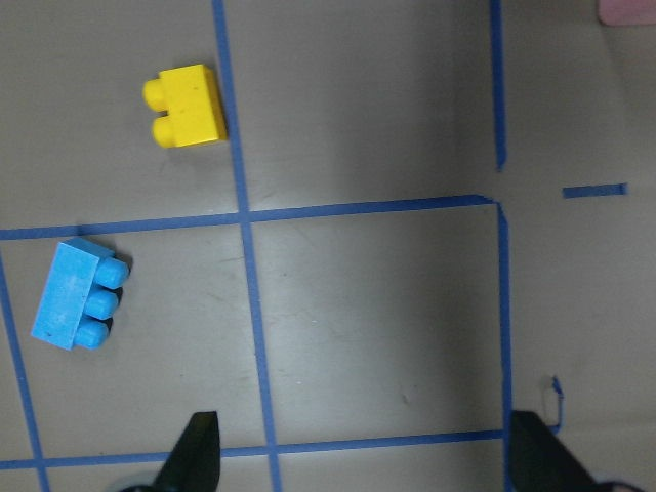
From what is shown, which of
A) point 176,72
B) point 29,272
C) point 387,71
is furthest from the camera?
point 29,272

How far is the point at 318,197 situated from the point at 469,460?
1.014ft

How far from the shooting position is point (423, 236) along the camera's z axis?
44.7cm

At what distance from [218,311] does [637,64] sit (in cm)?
44.4

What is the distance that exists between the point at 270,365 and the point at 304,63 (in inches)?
11.26

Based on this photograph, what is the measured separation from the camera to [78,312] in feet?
1.395

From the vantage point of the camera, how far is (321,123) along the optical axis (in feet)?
1.410

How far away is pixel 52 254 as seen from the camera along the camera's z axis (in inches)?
17.67

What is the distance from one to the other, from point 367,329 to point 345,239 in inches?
3.59

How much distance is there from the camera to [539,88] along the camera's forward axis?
0.425 metres

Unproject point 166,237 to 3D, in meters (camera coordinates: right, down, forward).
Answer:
(-0.154, -0.010, 0.447)

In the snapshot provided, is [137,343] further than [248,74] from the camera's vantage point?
Yes

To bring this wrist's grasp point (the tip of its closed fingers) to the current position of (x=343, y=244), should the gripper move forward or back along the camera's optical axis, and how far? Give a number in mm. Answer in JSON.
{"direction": "forward", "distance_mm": 288}

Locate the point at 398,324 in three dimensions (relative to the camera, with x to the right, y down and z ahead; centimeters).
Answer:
(6.5, 7.4, 46.1)

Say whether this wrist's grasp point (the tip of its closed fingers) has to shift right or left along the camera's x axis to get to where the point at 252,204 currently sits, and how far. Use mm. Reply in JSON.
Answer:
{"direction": "left", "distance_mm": 85}

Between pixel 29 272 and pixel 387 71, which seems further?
pixel 29 272

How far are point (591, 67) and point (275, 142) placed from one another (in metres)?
0.290

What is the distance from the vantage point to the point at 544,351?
466mm

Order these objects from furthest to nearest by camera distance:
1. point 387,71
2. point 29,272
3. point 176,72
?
point 29,272
point 387,71
point 176,72

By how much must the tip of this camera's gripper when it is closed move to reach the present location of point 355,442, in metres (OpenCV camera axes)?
(0.012, 0.139, 0.321)

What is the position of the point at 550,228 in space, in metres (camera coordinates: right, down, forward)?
(0.206, -0.019, 0.445)

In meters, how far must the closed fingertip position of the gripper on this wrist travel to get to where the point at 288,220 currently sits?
0.301

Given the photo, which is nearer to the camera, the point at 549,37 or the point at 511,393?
the point at 549,37

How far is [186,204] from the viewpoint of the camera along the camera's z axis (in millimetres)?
442

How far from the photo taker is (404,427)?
0.480 m

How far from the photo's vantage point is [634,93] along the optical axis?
425 millimetres

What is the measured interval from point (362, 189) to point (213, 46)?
0.182m
